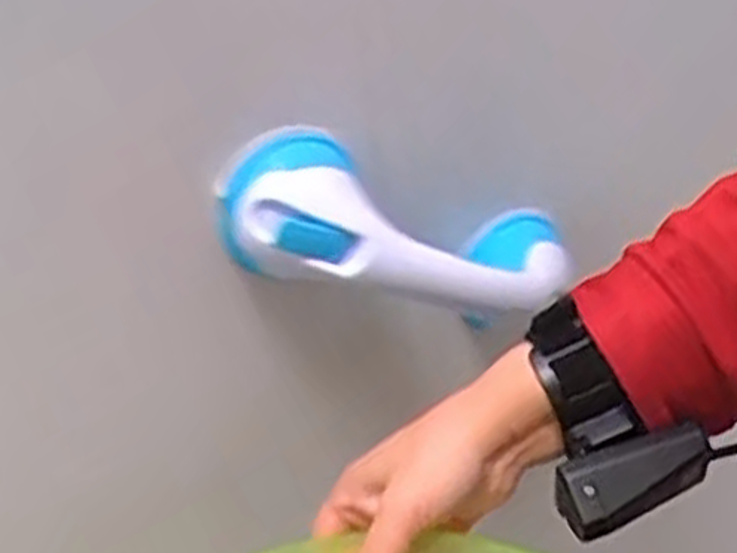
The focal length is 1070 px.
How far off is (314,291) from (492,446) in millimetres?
343

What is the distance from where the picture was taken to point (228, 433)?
859 millimetres

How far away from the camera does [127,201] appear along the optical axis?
1.914ft

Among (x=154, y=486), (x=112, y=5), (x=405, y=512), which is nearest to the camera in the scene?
(x=112, y=5)

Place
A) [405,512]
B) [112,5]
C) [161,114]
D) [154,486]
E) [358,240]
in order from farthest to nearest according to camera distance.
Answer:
[154,486], [358,240], [161,114], [405,512], [112,5]

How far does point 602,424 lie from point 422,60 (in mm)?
315

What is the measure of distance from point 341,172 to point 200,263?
135 millimetres

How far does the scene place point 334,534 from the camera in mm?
505

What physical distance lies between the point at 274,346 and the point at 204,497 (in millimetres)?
159

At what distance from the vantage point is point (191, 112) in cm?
55.7

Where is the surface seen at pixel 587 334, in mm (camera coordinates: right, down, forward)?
(98, 26, 478)

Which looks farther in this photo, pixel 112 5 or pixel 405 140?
pixel 405 140

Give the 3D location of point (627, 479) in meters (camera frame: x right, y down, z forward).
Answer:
(0.112, 0.088, 0.460)

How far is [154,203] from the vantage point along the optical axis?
607mm

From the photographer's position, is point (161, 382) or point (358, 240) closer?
point (358, 240)

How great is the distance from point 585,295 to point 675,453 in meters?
0.08

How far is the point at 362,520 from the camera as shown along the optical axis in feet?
1.65

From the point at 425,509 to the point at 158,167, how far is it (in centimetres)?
23.8

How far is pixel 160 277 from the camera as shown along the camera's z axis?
2.229 ft

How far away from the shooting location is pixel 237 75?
579 mm

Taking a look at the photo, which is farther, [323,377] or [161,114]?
[323,377]

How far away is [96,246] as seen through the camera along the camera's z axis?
60.8 centimetres

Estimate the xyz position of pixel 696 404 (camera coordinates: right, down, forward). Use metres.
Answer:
(0.149, 0.058, 0.482)
